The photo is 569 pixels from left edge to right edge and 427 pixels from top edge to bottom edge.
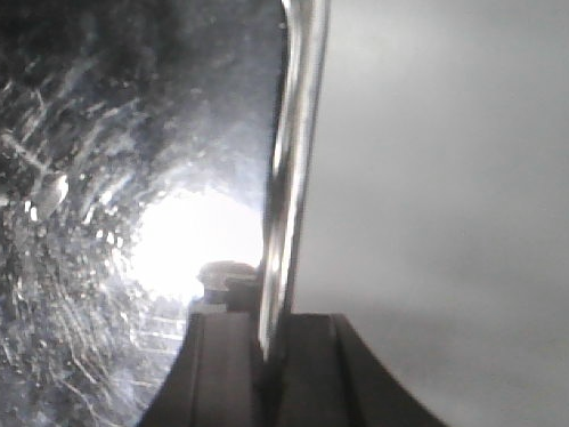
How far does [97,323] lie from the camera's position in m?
0.159

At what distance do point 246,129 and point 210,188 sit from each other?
0.019m

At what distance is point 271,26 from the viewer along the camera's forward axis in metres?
0.151

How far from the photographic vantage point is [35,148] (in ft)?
0.523

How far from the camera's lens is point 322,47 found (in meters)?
0.306

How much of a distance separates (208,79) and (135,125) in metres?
0.024

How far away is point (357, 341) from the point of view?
0.336 ft

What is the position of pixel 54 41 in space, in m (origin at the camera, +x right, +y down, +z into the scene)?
(-0.065, -0.048, 0.156)

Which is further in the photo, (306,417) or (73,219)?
(73,219)

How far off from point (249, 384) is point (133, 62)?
3.91 inches

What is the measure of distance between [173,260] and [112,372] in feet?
0.123

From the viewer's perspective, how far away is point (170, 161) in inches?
6.06

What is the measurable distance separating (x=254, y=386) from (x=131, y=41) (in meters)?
0.104

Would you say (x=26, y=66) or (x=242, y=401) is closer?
(x=242, y=401)

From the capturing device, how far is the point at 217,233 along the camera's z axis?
0.499 ft

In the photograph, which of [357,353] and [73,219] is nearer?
[357,353]

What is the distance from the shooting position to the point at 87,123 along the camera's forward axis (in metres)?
0.156

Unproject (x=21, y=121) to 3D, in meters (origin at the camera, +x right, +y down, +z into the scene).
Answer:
(-0.076, -0.026, 0.160)

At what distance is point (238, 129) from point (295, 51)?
0.027 metres

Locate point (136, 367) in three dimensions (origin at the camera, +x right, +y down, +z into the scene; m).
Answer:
(-0.042, 0.043, 0.159)

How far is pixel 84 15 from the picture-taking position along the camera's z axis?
0.154 m
